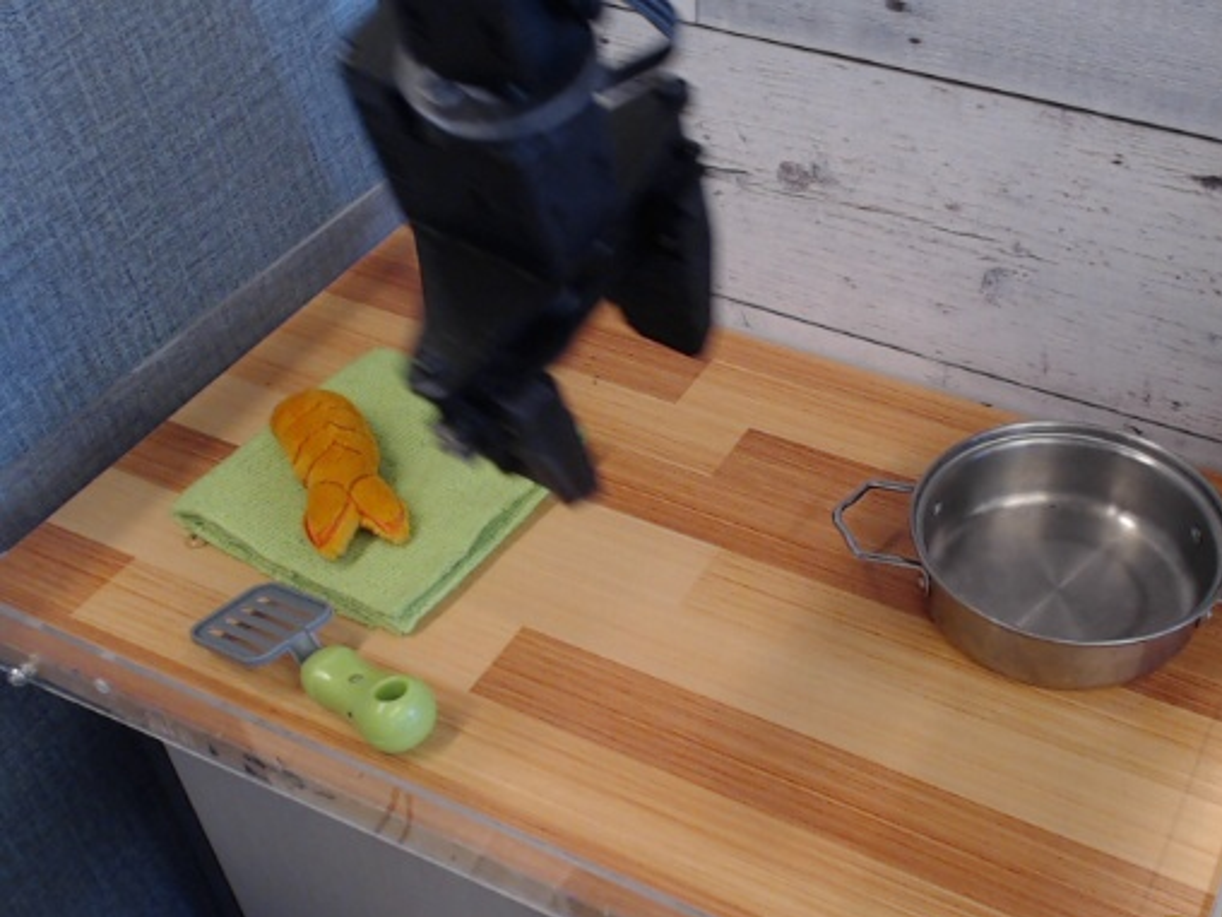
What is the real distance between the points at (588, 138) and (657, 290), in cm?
7.3
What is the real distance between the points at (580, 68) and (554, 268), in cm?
4.6
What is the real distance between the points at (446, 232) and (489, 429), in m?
0.04
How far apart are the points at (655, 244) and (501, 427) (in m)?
0.06
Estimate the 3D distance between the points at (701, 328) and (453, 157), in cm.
9.7
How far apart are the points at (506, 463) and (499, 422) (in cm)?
3.7
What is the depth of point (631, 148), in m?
0.34
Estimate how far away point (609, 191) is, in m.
0.32
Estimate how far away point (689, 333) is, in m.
0.39
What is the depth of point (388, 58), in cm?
29.8
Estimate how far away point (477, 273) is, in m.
0.32
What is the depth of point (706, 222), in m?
0.36
